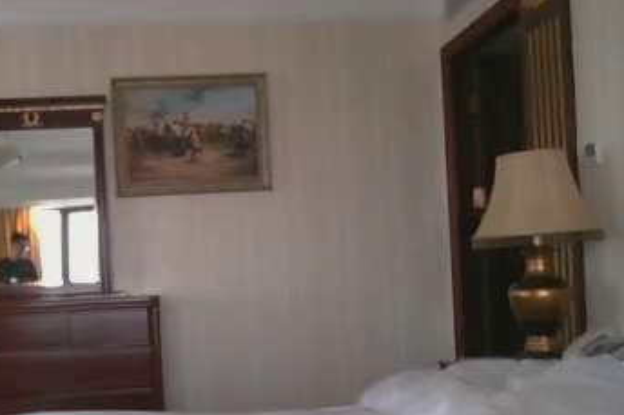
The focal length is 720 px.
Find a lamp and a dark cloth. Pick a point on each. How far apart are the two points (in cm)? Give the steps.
Lamp: pixel (536, 209), depth ≈ 241.8 cm
Dark cloth: pixel (11, 270), depth ≈ 357.9 cm
Offset in the image plane ≈ 212.7 cm
Depth offset = 357.9 - 241.8 = 116.1 cm
Total distance = √(offset in the image plane² + depth offset²) = √(212.7² + 116.1²) = 242.3 cm
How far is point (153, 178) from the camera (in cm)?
367.8
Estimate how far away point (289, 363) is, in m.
3.748
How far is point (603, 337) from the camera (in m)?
2.214
